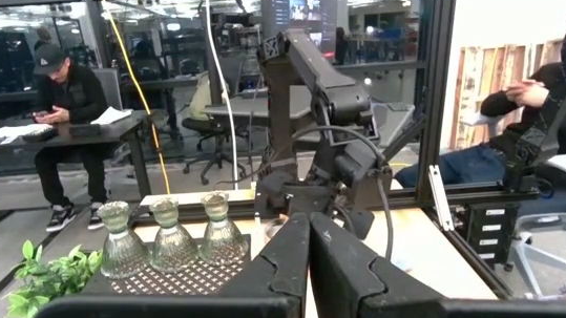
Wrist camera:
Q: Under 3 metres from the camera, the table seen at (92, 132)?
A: yes
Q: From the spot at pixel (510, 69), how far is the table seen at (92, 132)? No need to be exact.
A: around 3.1 metres
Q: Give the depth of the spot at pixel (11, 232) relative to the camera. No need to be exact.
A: around 2.3 metres
